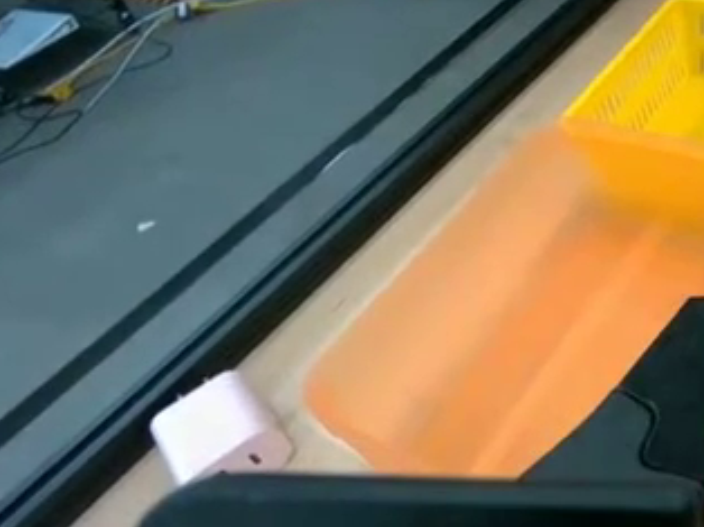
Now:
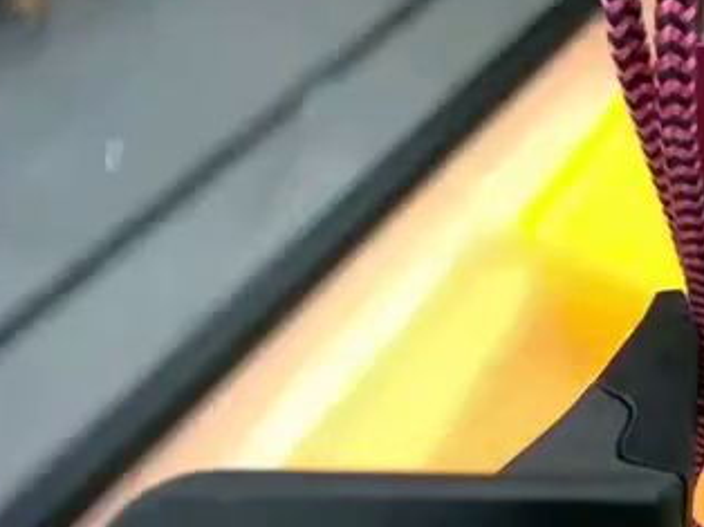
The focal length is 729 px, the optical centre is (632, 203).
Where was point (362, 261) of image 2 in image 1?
[436, 191]
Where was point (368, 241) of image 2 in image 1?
[440, 177]
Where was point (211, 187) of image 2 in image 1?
[246, 251]
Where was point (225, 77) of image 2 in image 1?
[254, 152]
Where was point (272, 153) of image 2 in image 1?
[302, 217]
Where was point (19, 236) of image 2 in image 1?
[65, 308]
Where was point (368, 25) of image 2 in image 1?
[387, 97]
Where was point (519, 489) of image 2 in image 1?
on the gripper
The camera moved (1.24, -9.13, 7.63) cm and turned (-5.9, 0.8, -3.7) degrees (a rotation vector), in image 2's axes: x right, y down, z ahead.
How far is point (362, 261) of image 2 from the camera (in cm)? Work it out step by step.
Match in image 1: (436, 191)
Lens distortion: small
Without the rotation = (436, 191) rotated by (5.9, -0.8, 3.7) degrees = (427, 102)
Shift in y = 102 - 261 = -159 px
Pixels from centre = 102 - 203 = -101 px
Depth = (focal length * move down - pixels from centre * move ahead) / shift = (729 * (-9.13) - (-101) * 7.63) / (-159) = (-6655.77 - (-770.63)) / (-159) = -5885.14 / (-159) = 37.0 cm
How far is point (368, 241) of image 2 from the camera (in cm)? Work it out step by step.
Match in image 1: (440, 177)
Lens distortion: small
Without the rotation = (440, 177) rotated by (5.9, -0.8, 3.7) degrees = (432, 88)
Shift in y = 88 - 241 = -153 px
Pixels from centre = 88 - 203 = -115 px
Depth = (focal length * move down - pixels from centre * move ahead) / shift = (729 * (-9.13) - (-115) * 7.63) / (-153) = (-6655.77 - (-877.45)) / (-153) = -5778.32 / (-153) = 37.8 cm
